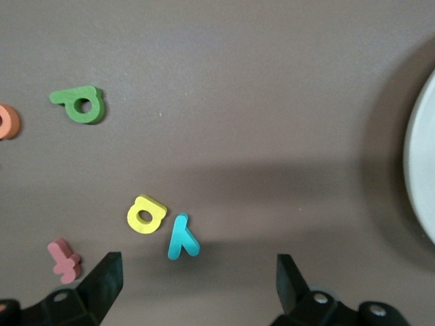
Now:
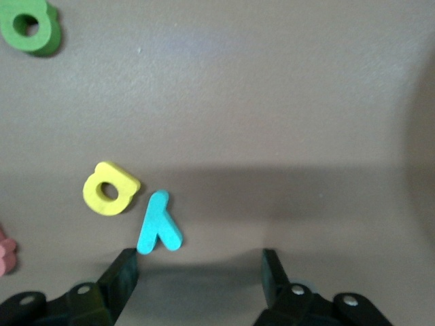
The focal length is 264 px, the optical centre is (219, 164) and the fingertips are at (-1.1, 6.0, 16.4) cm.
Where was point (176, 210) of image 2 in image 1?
[194, 226]
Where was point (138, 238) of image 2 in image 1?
[168, 248]
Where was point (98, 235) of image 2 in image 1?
[139, 248]
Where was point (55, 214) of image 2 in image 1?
[107, 234]
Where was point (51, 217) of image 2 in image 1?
[104, 237]
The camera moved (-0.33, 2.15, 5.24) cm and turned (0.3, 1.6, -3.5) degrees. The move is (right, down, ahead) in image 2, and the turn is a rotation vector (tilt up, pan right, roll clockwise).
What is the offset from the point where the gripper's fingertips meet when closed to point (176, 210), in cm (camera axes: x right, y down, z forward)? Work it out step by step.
In image 1: (194, 226)
Lens distortion: small
With the camera's turn undone = (194, 226) rotated by (-0.3, -1.6, 3.5) degrees = (183, 226)
Shift in y = 226 - 210 = 16 px
Pixels from centre = 226 - 164 = 62 px
Depth = (focal length * move down - pixels from centre * move ahead) / shift = (264 * 2.15 - 62 * 5.24) / 16 = (567.6 - 324.88) / 16 = 242.72 / 16 = 15.2 cm
Right of the camera = (x - centre x) * depth / focal length = (176 - 219) * 15.2 / 264 = -2.5 cm
Down from the camera = (y - centre y) * depth / focal length = (210 - 164) * 15.2 / 264 = 2.6 cm
From the fingertips = (right, down, depth) - fingertips = (-2.5, 2.6, 15.2) - (-1.1, 6.0, 16.4) = (-1.4, -3.4, -1.2) cm
Between the fingers? no
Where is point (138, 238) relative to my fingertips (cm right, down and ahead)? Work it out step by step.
In image 1: (168, 248)
Lens distortion: small
With the camera's turn undone = (168, 248) rotated by (-0.3, -1.6, 3.5) degrees = (155, 247)
Shift in x = 155 - 138 = 17 px
Pixels from centre = 155 - 219 = -64 px
Depth = (focal length * move right - pixels from centre * move ahead) / shift = (264 * (-0.33) - (-64) * 5.24) / 17 = (-87.12 - (-335.36)) / 17 = 248.24 / 17 = 14.6 cm
Right of the camera = (x - centre x) * depth / focal length = (138 - 219) * 14.6 / 264 = -4.5 cm
Down from the camera = (y - centre y) * depth / focal length = (238 - 164) * 14.6 / 264 = 4.1 cm
From the fingertips = (right, down, depth) - fingertips = (-4.5, 4.1, 14.6) - (-1.1, 6.0, 16.4) = (-3.4, -1.9, -1.8) cm
Between the fingers? no
